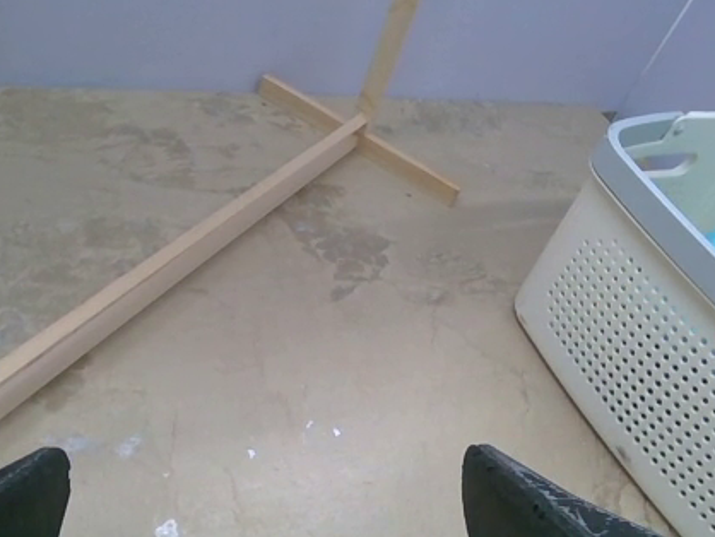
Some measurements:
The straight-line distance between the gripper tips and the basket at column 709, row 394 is 435 millimeters.
